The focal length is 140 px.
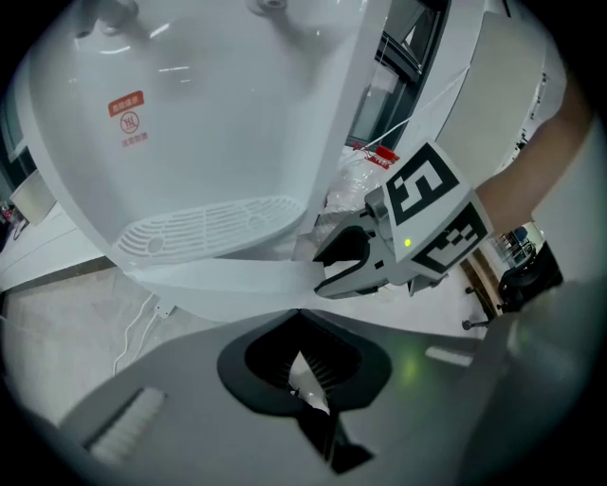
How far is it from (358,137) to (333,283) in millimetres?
1369

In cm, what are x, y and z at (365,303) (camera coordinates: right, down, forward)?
(29.6, 28.3, 59.1)

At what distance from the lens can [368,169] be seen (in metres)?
0.458

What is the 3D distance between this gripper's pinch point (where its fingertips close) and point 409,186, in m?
0.121

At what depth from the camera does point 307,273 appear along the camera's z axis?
0.630 ft

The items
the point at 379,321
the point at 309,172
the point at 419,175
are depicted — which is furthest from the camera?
the point at 379,321

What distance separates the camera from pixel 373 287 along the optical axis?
13.9 centimetres

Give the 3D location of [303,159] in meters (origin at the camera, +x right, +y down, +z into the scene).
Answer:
(0.004, -0.091, 0.148)

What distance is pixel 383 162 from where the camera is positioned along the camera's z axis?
41.6 centimetres

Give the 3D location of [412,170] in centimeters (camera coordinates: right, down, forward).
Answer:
(8.6, -5.5, 8.8)

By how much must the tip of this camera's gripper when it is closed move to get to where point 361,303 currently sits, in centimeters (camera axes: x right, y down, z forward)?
(26.8, 22.7, 47.8)

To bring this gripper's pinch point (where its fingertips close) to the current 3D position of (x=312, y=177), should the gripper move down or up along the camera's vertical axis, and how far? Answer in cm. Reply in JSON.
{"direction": "up", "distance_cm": 12.9}

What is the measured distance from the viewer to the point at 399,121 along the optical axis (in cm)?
75.0

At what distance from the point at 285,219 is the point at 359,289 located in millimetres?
117

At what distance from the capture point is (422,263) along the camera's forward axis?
80 millimetres

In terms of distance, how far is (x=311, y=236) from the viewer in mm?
771

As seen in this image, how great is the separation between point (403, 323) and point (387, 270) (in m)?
0.708

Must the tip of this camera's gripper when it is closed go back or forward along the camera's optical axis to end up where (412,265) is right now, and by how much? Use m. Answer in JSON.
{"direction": "back", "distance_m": 0.029}

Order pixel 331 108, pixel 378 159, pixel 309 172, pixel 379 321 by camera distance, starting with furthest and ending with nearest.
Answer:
pixel 379 321 > pixel 378 159 > pixel 309 172 > pixel 331 108

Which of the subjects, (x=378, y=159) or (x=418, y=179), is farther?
(x=378, y=159)

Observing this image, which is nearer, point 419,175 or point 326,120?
point 419,175

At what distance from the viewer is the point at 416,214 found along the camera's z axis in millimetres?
76

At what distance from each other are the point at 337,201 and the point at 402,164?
19.21 inches

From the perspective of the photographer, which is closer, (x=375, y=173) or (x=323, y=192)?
(x=323, y=192)

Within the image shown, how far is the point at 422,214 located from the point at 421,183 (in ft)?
0.080

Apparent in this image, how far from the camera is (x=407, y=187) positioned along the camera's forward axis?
89 millimetres

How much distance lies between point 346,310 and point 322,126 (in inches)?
24.72
